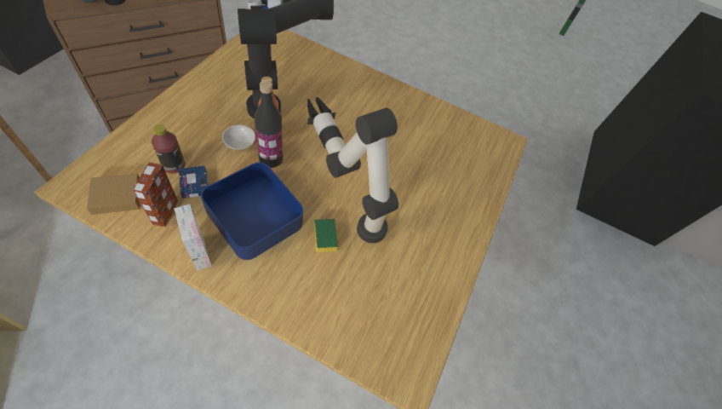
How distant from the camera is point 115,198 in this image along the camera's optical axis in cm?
110.1

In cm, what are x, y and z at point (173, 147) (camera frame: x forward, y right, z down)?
(113.5, -52.9, -16.0)

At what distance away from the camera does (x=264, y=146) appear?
118.9 centimetres

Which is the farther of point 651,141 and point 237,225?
point 651,141

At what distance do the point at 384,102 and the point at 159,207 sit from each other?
0.859m

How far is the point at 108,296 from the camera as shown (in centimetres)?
162.5

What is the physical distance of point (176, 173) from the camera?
121.3cm

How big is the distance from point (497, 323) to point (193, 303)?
1309mm

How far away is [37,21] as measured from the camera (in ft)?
7.032

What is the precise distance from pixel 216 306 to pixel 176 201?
672 mm

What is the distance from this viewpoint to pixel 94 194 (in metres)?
1.099

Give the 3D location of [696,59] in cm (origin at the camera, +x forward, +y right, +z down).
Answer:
(171.1, 142.6, -61.6)

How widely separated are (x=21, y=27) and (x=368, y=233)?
2244mm

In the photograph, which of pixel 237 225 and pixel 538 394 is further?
pixel 538 394

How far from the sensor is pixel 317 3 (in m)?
1.262

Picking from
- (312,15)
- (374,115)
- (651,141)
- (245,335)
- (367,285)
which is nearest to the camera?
(374,115)

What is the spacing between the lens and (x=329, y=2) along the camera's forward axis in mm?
1280
